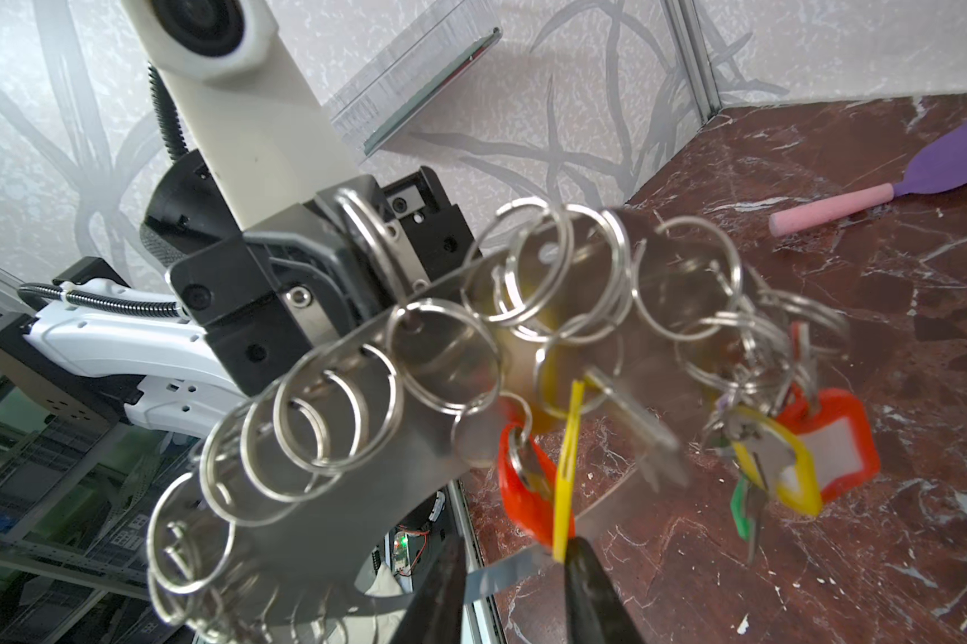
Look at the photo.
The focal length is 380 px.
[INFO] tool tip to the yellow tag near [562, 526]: 0.7 inches
